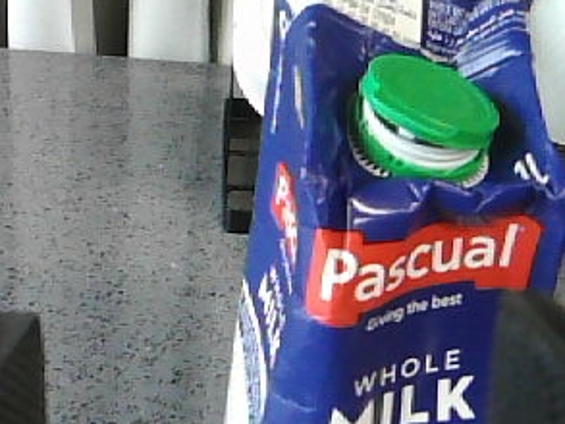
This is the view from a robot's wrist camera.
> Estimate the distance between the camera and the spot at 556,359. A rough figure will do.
97 millimeters
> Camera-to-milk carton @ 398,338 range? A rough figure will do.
201 millimeters
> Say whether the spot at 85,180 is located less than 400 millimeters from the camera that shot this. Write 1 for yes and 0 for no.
0
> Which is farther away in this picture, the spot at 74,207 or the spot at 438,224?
the spot at 74,207
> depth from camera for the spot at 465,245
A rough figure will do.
198 millimeters
